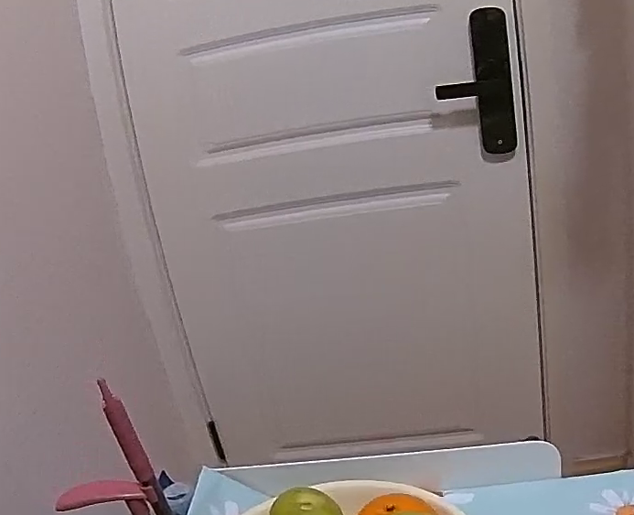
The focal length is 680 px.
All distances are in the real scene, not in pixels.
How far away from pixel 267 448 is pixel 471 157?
81.9 centimetres

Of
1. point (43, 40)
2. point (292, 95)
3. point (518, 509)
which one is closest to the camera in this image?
point (518, 509)

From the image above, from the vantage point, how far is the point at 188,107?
4.377ft

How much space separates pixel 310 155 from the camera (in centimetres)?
132.9

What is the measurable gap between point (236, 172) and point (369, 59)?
34.0 cm

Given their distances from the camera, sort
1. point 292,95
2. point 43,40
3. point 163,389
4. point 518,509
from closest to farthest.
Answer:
point 518,509 < point 43,40 < point 292,95 < point 163,389

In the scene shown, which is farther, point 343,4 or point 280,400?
point 280,400

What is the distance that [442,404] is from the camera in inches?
57.66

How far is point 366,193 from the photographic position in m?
1.34

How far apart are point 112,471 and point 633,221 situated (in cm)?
111.5

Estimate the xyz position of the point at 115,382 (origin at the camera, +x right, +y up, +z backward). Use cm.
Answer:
(-40.6, -23.2, -130.4)

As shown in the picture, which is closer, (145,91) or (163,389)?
(145,91)

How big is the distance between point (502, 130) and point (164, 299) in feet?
2.57

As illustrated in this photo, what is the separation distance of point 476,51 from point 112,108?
72.1 cm

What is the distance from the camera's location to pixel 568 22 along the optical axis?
1160mm

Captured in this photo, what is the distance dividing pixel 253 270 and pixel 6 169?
1.890 feet

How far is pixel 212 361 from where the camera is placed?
4.962ft

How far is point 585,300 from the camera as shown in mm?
1330

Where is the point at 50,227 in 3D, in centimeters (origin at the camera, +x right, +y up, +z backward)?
(-47.6, 6.8, -115.4)

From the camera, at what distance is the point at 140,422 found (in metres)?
1.37

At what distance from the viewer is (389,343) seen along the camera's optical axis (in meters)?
1.43

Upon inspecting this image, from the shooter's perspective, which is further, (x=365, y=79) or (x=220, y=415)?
(x=220, y=415)

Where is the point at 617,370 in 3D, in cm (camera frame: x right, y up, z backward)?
(65.5, -23.9, -137.5)
